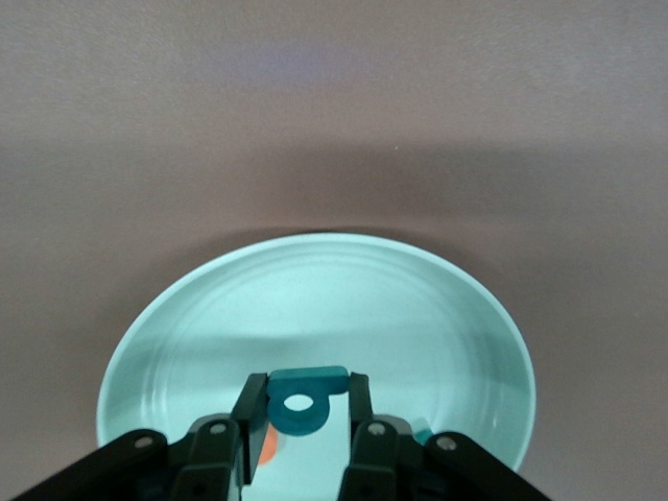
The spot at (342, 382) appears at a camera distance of fifteen centimetres.
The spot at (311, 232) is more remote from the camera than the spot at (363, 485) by nine centimetres.
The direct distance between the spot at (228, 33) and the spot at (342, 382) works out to fourteen centimetres.
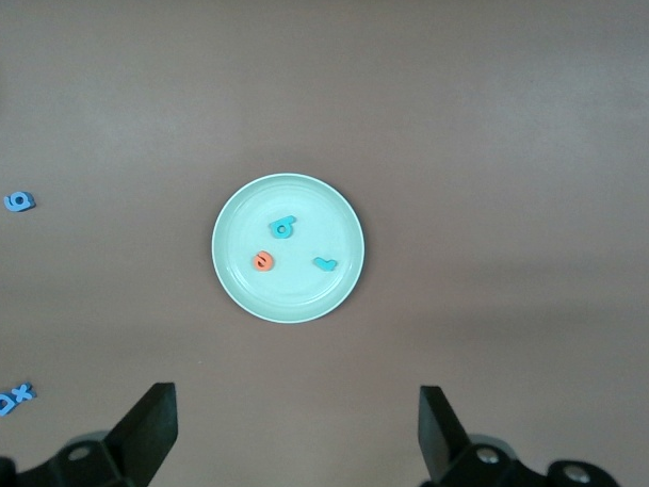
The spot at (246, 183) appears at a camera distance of fifty-five centimetres.
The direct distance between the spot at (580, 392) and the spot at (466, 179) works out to thirty-five centimetres.
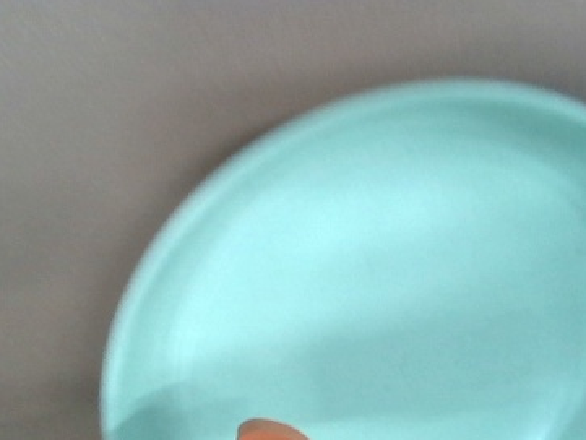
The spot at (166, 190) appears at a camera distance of nineteen centimetres.
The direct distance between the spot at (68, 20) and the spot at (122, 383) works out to ten centimetres.
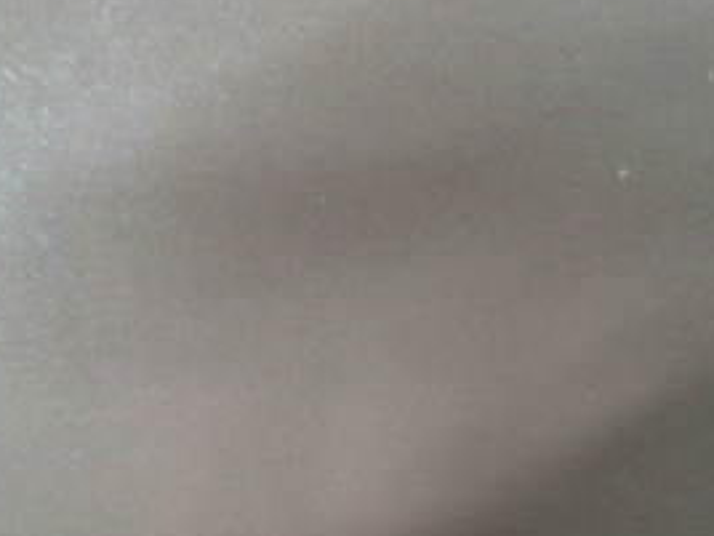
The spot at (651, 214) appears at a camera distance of fifteen centimetres.
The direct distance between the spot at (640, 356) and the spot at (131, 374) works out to eight centimetres.
